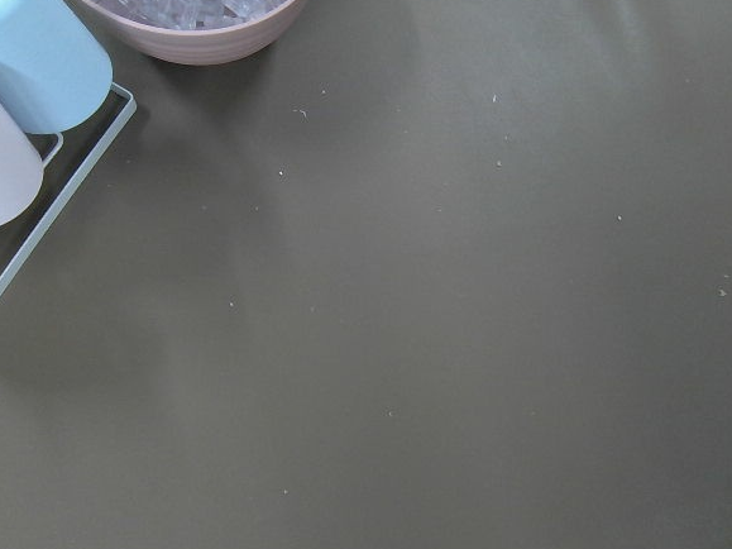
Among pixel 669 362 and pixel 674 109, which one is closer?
pixel 669 362

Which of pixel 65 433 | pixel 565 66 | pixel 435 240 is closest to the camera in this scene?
pixel 65 433

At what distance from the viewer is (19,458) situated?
0.392 meters

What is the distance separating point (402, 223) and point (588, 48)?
248mm

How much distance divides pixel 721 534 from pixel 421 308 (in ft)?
0.966

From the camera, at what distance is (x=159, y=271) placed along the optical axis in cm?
43.6

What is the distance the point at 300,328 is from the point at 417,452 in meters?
0.127

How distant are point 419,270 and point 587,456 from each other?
7.64 inches

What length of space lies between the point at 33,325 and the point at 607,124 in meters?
0.493

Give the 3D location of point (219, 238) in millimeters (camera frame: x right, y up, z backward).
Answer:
(-112, 27, -448)

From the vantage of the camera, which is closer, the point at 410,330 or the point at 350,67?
the point at 410,330

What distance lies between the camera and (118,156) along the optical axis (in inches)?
17.75

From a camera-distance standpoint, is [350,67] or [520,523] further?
[350,67]

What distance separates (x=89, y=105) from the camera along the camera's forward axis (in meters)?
0.360

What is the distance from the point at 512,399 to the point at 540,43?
1.039 ft

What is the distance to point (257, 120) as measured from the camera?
475 mm

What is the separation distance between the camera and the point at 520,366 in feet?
1.516

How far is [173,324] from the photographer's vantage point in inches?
16.87

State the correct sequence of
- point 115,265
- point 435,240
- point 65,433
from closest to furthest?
point 65,433 < point 115,265 < point 435,240

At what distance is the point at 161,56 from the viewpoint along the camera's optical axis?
41.9cm

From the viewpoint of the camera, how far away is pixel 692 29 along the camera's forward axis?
565mm

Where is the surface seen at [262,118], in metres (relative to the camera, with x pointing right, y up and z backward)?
(-0.084, 0.126, -0.476)

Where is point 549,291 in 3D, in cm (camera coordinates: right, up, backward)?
(14.9, -1.4, -48.0)
